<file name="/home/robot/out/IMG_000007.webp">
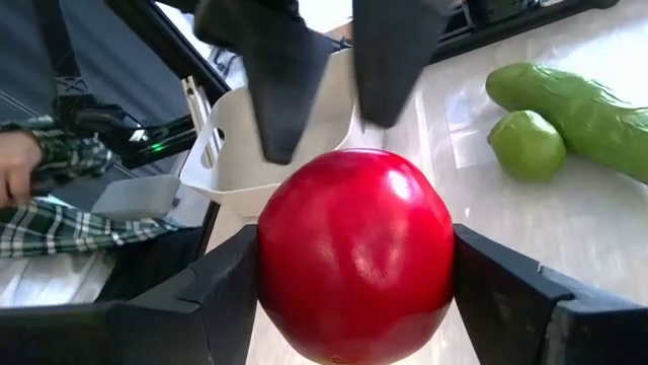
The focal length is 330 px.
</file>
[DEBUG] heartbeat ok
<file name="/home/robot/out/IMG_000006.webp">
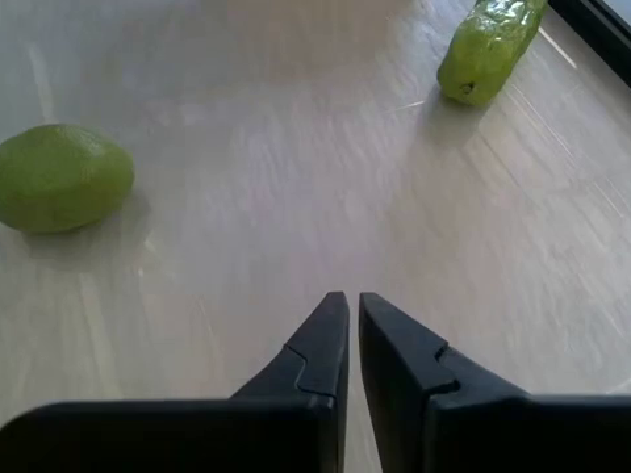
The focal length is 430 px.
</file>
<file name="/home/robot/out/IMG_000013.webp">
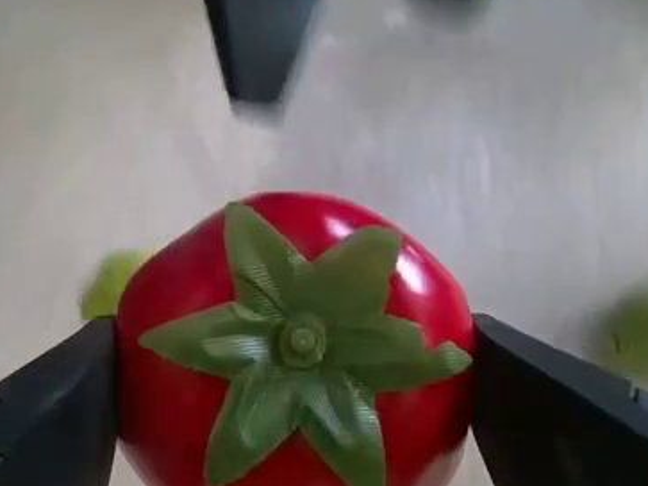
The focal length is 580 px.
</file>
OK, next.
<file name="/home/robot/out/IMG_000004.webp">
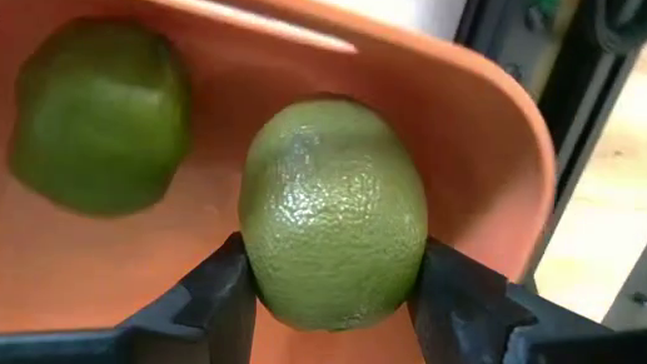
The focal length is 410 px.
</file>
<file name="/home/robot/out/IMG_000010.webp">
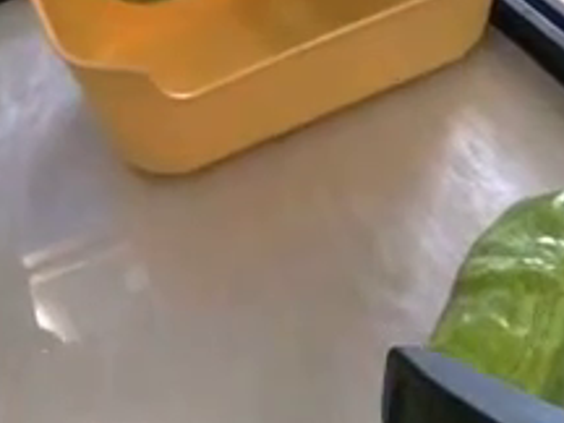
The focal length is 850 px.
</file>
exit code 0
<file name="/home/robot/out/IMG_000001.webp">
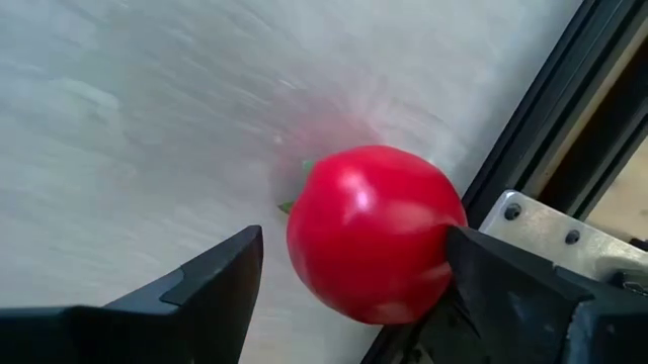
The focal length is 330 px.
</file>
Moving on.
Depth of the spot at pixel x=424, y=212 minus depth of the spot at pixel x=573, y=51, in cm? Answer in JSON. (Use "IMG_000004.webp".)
{"answer_cm": -7.6}
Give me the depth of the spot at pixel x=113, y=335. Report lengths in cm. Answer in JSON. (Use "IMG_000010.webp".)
{"answer_cm": 33.7}
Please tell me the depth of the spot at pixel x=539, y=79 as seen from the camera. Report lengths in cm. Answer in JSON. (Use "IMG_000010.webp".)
{"answer_cm": 40.1}
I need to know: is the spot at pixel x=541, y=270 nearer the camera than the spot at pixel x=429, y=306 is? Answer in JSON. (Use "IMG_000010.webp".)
{"answer": true}
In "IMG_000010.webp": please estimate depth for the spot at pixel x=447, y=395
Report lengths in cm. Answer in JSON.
{"answer_cm": 9.3}
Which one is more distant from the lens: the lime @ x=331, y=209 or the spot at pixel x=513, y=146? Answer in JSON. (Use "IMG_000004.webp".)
{"answer": "spot at pixel x=513, y=146"}
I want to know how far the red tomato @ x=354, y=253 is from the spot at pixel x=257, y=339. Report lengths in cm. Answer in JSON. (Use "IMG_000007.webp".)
{"answer_cm": 24.3}
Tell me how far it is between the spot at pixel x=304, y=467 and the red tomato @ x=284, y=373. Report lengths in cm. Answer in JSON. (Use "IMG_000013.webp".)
{"answer_cm": 1.4}
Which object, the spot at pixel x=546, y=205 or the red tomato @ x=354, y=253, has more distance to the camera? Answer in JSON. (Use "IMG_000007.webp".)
{"answer": "spot at pixel x=546, y=205"}
